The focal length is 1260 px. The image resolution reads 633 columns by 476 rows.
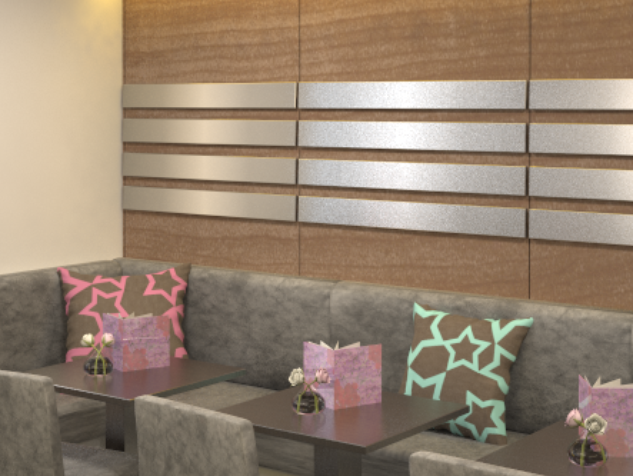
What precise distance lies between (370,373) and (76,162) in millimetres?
1877

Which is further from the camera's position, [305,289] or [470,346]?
[305,289]

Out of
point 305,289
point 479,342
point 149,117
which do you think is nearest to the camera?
point 479,342

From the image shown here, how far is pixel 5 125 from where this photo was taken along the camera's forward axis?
454cm

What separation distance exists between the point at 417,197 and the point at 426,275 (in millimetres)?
259

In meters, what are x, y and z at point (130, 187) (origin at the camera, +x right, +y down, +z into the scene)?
(-0.74, -0.20, 5.01)

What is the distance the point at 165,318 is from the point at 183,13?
56.2 inches

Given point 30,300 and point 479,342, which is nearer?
point 479,342

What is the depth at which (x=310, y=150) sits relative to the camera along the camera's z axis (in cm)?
451

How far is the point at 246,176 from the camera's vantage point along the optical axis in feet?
15.3

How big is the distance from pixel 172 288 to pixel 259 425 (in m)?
1.43

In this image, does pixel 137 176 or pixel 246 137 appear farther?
pixel 137 176

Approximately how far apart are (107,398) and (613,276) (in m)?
1.55

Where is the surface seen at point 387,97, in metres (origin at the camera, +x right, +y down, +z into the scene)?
(0.24, -0.48, 4.28)

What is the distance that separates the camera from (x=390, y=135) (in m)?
4.28

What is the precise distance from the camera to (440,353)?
3907mm

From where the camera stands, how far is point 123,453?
3678mm

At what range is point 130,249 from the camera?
5.06 metres

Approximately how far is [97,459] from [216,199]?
1407 millimetres

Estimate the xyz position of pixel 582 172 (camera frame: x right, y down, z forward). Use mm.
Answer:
(814, -204, 3895)

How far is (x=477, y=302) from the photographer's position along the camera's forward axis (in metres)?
3.98

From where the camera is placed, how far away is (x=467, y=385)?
3836mm

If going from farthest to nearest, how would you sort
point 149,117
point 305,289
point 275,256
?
point 149,117 → point 275,256 → point 305,289
